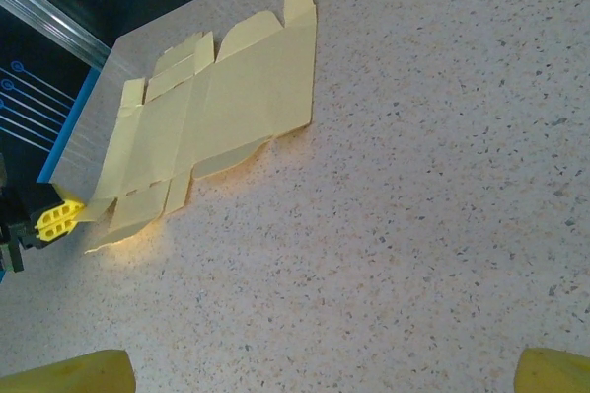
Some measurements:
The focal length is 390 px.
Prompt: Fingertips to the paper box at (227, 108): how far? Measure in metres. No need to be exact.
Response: 0.37 m

